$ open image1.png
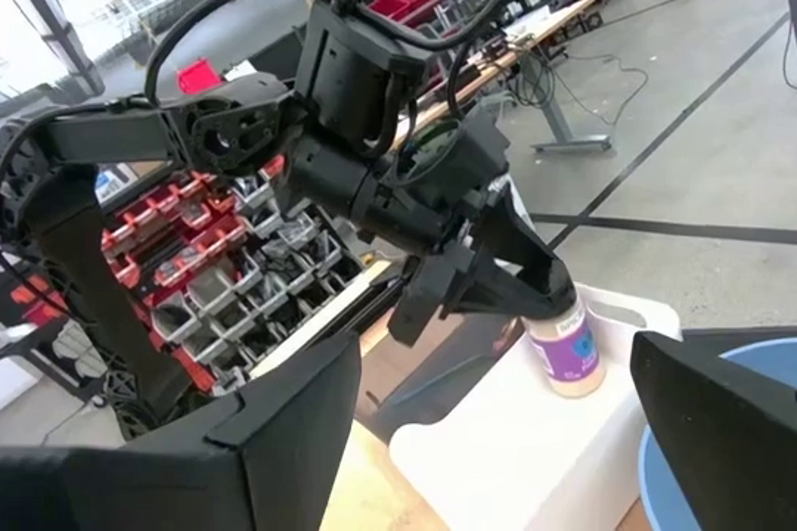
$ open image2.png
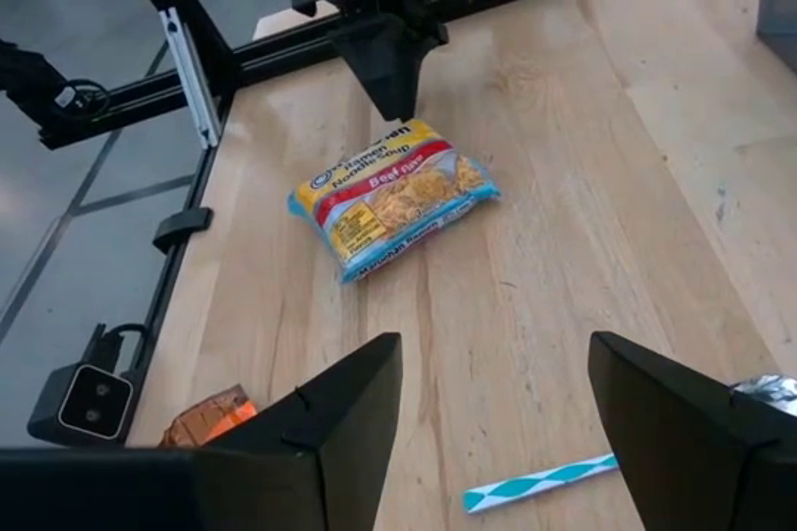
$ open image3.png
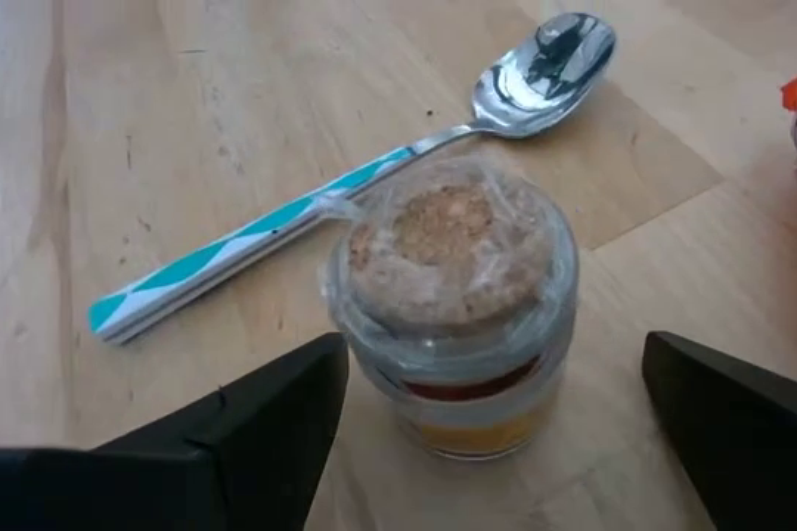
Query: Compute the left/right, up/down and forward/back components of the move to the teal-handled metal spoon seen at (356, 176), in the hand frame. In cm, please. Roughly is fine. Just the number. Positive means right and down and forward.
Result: -4, -3, +5
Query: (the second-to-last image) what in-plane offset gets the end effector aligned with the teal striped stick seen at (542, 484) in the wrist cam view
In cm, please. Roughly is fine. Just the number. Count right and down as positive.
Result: +4, +13
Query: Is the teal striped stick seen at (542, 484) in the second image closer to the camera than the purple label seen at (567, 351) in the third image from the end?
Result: Yes
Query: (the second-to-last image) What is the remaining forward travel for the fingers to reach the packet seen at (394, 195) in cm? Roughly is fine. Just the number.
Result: 25
